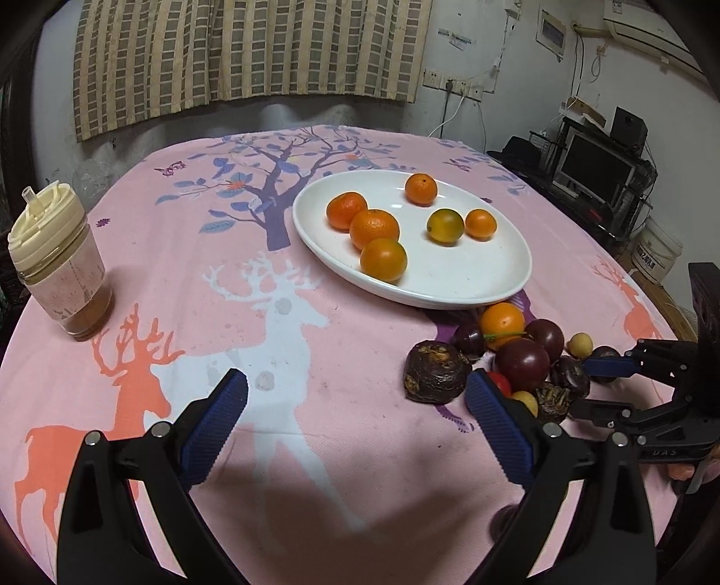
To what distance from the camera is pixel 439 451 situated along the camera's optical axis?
0.14 meters

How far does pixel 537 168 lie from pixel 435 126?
54.6 centimetres

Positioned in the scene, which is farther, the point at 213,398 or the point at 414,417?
the point at 414,417

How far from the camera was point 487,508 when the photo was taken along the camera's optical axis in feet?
0.36

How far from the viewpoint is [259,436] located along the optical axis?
13.6cm

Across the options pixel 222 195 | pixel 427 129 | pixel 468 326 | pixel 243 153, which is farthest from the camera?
pixel 427 129

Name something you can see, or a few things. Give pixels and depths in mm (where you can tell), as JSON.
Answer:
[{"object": "white plate", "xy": [491, 279], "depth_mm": 252}, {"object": "lidded cup", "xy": [59, 266]}, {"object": "pink printed cloth", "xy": [270, 324], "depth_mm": 195}]

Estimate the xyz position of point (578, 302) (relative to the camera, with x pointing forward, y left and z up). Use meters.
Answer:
(0.254, -0.267, -0.007)

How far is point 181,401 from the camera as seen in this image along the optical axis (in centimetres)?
14.0

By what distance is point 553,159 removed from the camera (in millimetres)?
1164

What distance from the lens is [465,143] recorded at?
1.16 m

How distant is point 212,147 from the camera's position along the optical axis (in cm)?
48.4

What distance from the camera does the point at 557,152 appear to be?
1.14m

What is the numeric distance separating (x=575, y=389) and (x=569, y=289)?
0.17 meters

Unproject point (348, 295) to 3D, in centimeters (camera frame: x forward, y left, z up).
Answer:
(22.4, 0.7, 0.1)

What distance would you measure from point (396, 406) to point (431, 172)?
1.522 ft

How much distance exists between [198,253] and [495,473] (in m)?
0.31

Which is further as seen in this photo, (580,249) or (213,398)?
(580,249)
